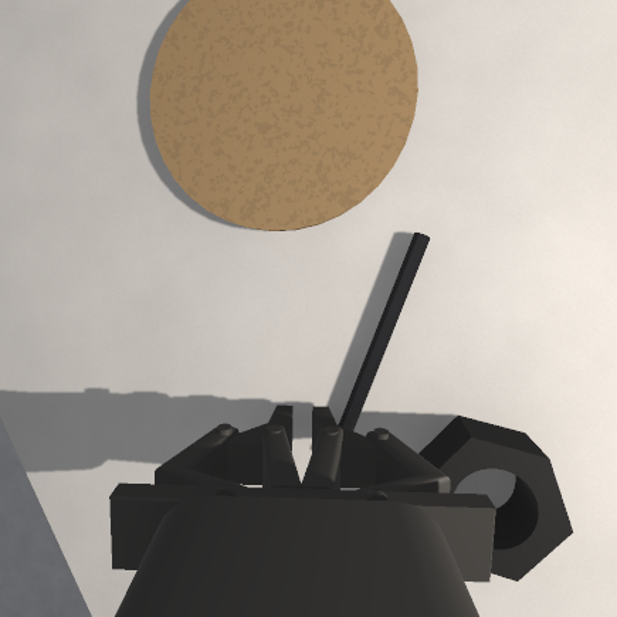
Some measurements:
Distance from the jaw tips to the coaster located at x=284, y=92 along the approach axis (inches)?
0.5 inches
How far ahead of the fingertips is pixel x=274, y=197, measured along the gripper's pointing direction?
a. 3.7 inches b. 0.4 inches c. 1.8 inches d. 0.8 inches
b. 0.4 inches
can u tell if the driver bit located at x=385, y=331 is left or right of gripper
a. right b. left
a. right
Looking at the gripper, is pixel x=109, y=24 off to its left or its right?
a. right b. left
b. left
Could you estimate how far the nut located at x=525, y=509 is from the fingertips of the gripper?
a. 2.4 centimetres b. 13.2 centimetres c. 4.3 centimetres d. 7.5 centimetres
d. 7.5 centimetres
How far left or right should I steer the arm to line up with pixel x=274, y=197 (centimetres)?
left by 1.0 centimetres
